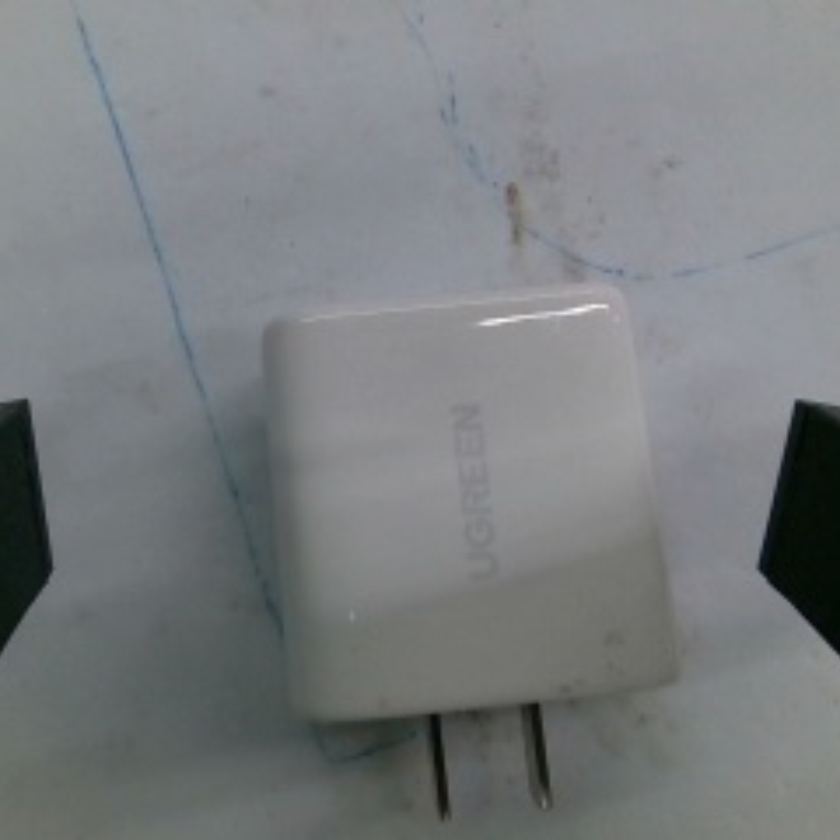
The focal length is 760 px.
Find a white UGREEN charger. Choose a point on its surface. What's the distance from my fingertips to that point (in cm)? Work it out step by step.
Where the fingertips would meet: pixel (404, 433), depth ≈ 11.2 cm
White UGREEN charger: pixel (463, 502), depth ≈ 9.1 cm
Ahead = object depth - fingertip depth = 9.1 - 11.2 = -2.1 cm
Right of the fingertips ≈ 0.5 cm
Down from the fingertips ≈ 0.8 cm
Total distance = sqrt(ahead^2 + right^2 + down^2) = sqrt((-2.1)^2 + 0.5^2 + 0.8^2) = 2.3 cm
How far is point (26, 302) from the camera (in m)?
0.12
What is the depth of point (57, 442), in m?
0.12
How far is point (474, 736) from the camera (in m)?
0.11
